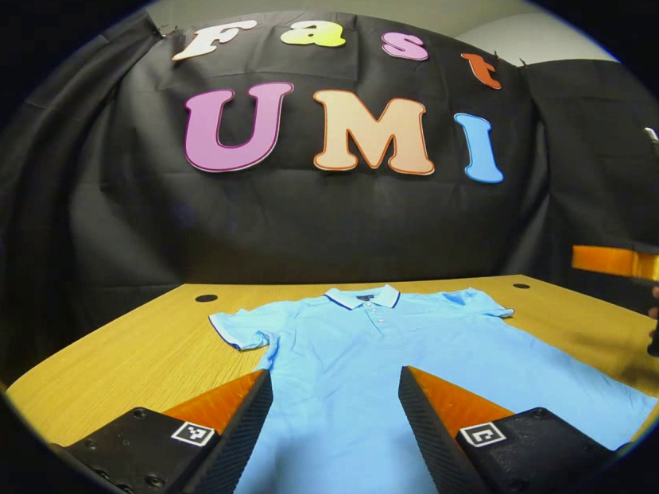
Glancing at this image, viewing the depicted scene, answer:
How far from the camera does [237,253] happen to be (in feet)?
2.075

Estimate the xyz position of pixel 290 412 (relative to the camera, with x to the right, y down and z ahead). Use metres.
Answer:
(-0.037, 0.164, 0.177)

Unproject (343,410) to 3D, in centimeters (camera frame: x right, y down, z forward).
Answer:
(1.1, 16.3, 18.1)

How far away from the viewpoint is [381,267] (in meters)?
0.669

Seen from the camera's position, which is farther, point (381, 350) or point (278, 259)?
point (278, 259)

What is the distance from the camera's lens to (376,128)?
62.5cm

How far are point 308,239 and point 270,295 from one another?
0.616 ft

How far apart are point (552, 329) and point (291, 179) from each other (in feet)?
2.178

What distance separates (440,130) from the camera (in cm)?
63.8

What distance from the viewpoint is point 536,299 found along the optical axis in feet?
1.319

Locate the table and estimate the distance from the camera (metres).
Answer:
[133, 357], 0.236 metres

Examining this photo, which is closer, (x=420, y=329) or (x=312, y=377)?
(x=312, y=377)

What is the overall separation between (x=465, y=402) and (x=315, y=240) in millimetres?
577

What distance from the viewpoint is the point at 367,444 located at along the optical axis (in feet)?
0.445

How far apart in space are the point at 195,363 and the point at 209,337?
0.250 ft

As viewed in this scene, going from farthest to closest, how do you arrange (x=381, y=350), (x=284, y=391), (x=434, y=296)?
(x=434, y=296) → (x=381, y=350) → (x=284, y=391)

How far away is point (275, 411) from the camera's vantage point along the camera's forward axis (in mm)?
177

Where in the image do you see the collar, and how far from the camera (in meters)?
(363, 297), 0.532 meters

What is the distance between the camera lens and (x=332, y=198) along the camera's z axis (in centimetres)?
63.5
